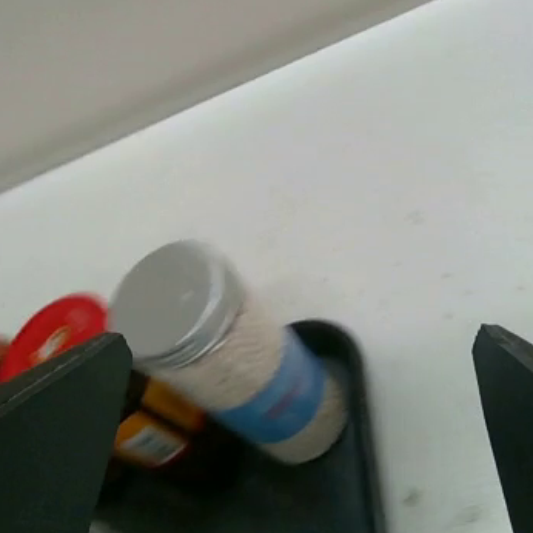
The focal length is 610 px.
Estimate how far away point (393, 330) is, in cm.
38.0
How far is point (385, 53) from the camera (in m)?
0.542
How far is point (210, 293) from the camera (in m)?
0.250
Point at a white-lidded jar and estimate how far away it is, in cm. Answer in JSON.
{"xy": [199, 331], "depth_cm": 24.4}
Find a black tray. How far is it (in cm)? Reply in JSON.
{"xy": [302, 527], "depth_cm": 33.2}
